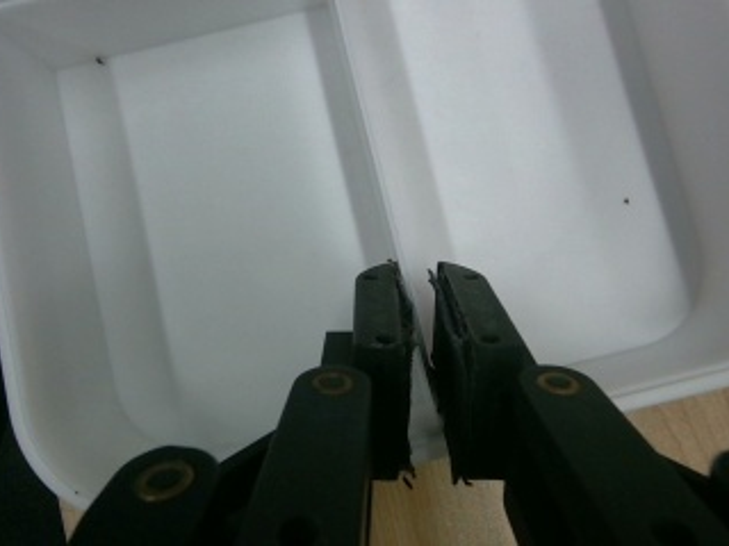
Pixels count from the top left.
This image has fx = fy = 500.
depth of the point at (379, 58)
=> 0.11 m
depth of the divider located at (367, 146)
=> 0.11 m
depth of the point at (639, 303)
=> 0.10 m
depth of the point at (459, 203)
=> 0.11 m
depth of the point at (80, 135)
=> 0.12 m
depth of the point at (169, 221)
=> 0.11 m
